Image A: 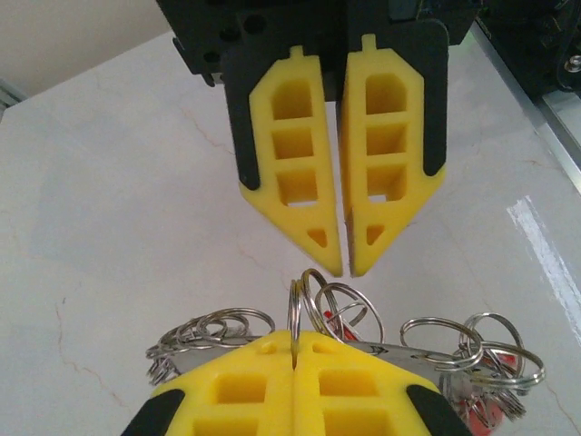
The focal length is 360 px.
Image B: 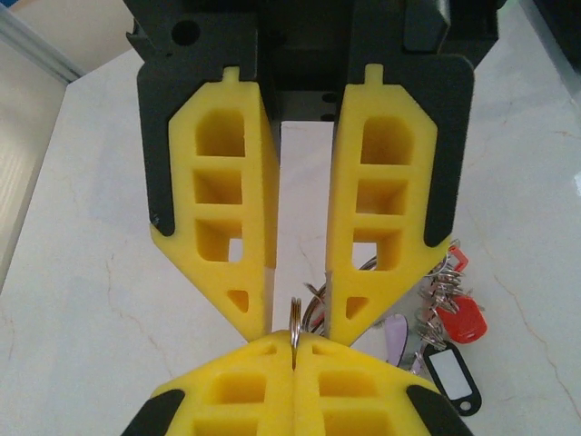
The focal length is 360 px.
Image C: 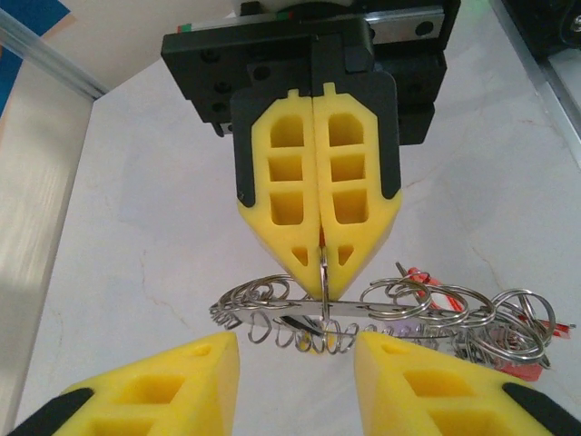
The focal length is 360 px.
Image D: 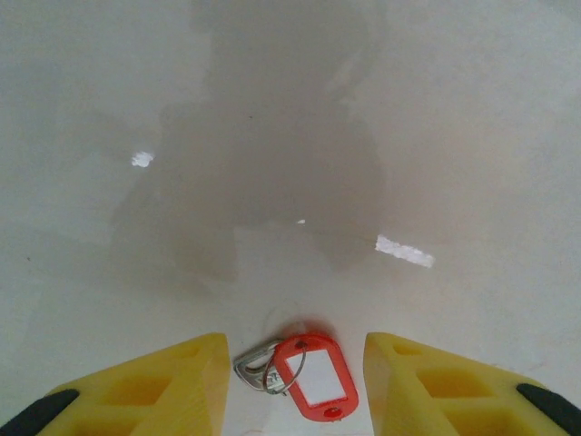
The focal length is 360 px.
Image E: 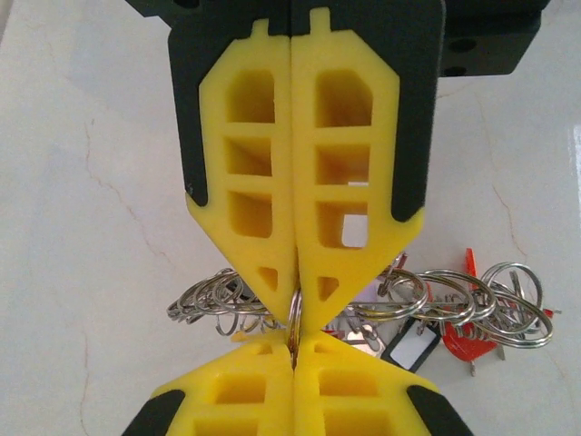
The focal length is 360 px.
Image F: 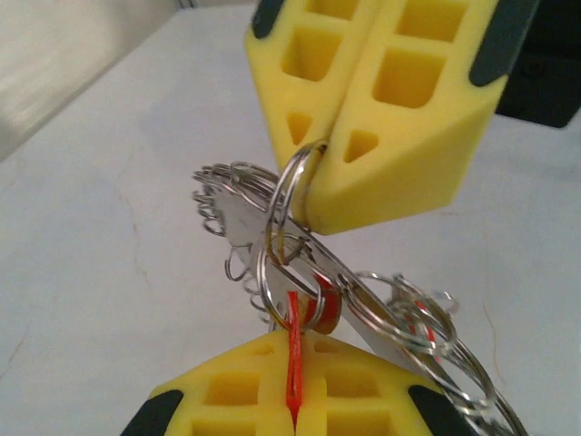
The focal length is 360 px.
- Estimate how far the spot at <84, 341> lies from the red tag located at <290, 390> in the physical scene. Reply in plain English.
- I'd say 28.3 centimetres.
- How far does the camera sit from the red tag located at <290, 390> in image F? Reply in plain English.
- Around 6.1 centimetres.
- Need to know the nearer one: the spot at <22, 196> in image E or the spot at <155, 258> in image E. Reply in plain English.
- The spot at <155, 258> in image E is closer to the camera.
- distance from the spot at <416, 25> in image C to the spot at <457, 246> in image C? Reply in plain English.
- Approximately 20.9 centimetres.
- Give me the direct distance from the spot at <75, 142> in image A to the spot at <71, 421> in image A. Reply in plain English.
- Around 36.5 centimetres, point to point.
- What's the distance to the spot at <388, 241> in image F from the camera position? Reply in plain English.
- It's roughly 27.5 centimetres from the lens.
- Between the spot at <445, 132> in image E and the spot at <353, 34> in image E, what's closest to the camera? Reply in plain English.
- The spot at <353, 34> in image E is nearer.
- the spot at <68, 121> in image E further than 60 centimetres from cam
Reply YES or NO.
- NO
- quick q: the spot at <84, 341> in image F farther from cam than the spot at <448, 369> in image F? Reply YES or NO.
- YES
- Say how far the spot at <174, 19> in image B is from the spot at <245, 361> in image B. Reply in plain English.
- Roughly 7.6 centimetres.
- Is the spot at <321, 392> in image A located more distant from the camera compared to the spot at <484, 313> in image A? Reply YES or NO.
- NO
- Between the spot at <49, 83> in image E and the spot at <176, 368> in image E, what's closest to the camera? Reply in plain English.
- It's the spot at <176, 368> in image E.
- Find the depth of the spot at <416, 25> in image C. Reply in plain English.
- About 12.3 centimetres.
